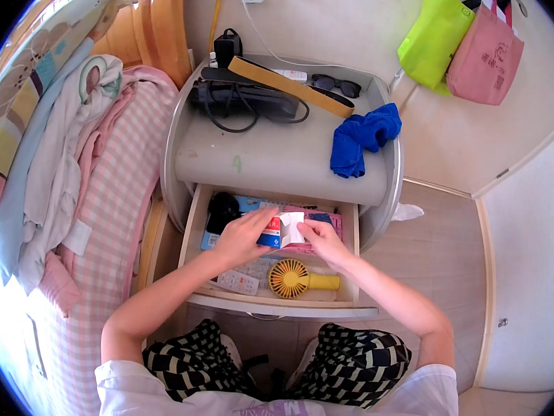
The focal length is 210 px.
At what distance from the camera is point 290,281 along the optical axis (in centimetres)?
49.3

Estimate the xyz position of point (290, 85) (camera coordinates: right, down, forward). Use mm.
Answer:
(26, -243, 375)

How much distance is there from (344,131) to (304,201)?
0.255m

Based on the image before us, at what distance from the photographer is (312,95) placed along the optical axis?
392mm

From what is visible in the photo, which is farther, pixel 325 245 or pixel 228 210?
pixel 228 210

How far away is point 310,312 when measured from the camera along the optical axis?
35.8 centimetres

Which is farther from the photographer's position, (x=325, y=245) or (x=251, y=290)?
(x=251, y=290)

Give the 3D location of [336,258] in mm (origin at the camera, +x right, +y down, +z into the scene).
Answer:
(103, 87, 357)

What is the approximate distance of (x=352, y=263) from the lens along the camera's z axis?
348 mm

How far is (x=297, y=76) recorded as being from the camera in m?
0.506

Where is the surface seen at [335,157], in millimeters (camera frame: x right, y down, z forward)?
(115, -100, 402)

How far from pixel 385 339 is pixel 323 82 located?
2.083 feet

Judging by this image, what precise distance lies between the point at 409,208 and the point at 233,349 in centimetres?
84.3

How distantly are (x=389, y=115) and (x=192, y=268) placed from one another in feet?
1.644

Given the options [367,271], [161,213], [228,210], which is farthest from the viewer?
[228,210]

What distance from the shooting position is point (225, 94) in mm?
391

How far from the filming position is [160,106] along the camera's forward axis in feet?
1.391

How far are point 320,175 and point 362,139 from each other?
0.122 metres

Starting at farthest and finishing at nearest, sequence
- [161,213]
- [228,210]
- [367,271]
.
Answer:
1. [228,210]
2. [161,213]
3. [367,271]

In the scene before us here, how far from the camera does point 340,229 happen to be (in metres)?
0.571

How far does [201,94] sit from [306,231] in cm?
33.7

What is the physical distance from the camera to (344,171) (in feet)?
1.261
